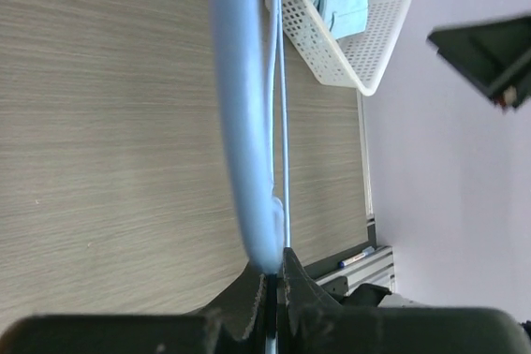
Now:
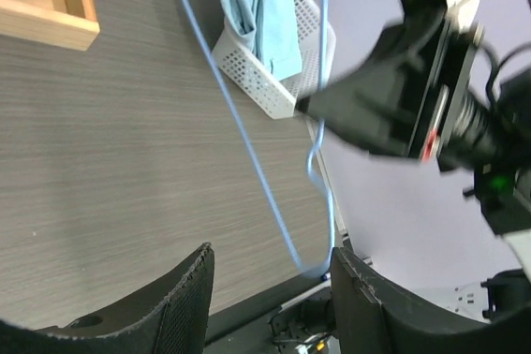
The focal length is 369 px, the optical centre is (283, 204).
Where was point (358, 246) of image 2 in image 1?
[381, 233]
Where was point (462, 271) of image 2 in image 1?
[487, 286]
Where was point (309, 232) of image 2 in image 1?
[335, 217]
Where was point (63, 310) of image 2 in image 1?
[61, 289]
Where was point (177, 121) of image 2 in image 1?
[214, 77]
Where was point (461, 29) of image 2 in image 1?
out of view
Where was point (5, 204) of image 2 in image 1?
[5, 165]
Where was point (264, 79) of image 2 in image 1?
[320, 36]
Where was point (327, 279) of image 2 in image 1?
[343, 267]
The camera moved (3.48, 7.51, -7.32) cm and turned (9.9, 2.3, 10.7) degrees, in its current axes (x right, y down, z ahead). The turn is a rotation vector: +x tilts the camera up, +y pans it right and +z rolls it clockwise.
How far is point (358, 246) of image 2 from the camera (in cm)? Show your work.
In image 1: (381, 233)
Lens distortion: small
Corrected for the turn = (381, 233) rotated by (-9.9, -2.3, -10.7) degrees = (377, 280)
Shift in y = 280 - 246 = 34 px
Pixels from centre = 280 - 204 = 76 px
Depth = (focal length * move down - pixels from centre * move ahead) / shift = (369 * 7.51 - 76 * (-7.32)) / 34 = (2771.19 - (-556.32)) / 34 = 3327.51 / 34 = 97.9 cm
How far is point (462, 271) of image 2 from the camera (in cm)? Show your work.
In image 1: (487, 286)
Lens distortion: small
Corrected for the turn = (487, 286) rotated by (-9.9, -2.3, -10.7) degrees = (495, 313)
Shift in y = 313 - 271 = 42 px
Pixels from centre = 313 - 204 = 109 px
Depth = (focal length * move down - pixels from centre * move ahead) / shift = (369 * 7.51 - 109 * (-7.32)) / 42 = (2771.19 - (-797.88)) / 42 = 3569.07 / 42 = 85.0 cm
